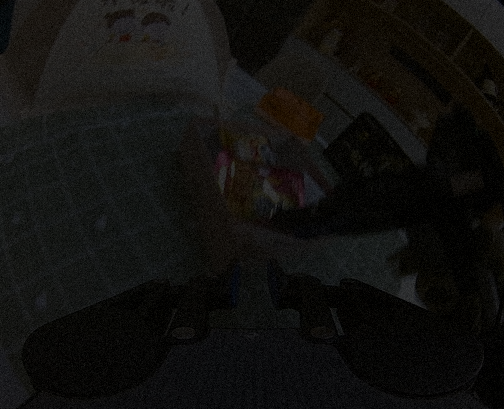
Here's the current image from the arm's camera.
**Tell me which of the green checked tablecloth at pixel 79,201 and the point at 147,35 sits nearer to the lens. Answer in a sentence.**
I'd say the green checked tablecloth at pixel 79,201.

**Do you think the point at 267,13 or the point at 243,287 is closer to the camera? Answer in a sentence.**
The point at 243,287 sits closer.

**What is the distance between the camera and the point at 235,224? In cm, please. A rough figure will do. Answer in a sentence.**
I'd say 22 centimetres.

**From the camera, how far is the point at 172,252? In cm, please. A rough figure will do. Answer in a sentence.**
The depth is 24 centimetres.

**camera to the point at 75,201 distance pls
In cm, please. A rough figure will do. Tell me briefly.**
Approximately 21 centimetres.

